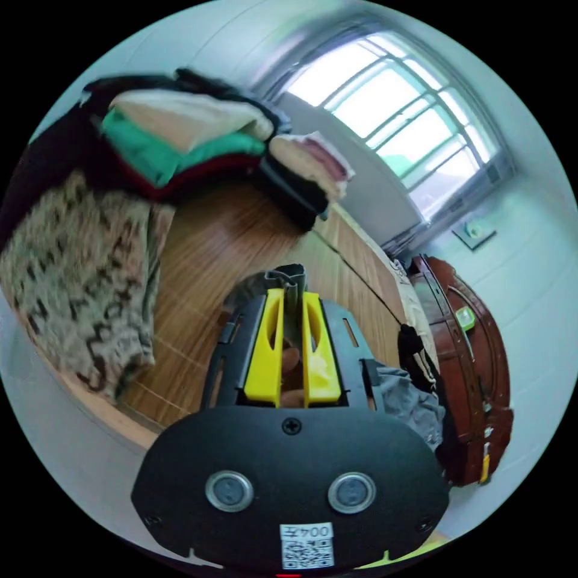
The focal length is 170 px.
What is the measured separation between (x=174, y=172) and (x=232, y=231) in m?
0.196

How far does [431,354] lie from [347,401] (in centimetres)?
138.2

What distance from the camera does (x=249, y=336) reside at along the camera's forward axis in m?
0.084

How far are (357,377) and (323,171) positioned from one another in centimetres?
57.0

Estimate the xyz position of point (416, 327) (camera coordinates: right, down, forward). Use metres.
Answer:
(0.940, 0.242, 1.058)

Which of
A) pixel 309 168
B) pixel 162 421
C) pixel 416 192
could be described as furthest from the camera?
pixel 416 192

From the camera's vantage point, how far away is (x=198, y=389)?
192mm

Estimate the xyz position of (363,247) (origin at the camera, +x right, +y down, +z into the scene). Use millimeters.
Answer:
(514, -337, 1110)

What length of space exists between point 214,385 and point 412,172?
272.6 centimetres

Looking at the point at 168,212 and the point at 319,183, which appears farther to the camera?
the point at 319,183

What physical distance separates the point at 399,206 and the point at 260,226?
2254 mm

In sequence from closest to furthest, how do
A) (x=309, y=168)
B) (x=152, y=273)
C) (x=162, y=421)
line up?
(x=162, y=421) → (x=152, y=273) → (x=309, y=168)

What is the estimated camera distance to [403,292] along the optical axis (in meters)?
1.336

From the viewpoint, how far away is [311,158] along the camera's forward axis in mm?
420

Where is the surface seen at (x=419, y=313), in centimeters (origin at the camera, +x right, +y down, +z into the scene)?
(113.0, 15.6, 123.4)

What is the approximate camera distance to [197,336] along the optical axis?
8.97 inches

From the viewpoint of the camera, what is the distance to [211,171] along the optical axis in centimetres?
31.2

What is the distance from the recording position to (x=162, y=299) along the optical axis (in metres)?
0.215

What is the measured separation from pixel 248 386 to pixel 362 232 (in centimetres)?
156.8

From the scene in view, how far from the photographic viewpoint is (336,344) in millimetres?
82

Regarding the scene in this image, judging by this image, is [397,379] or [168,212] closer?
[168,212]

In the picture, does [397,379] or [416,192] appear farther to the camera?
[416,192]

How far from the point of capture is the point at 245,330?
0.088 m
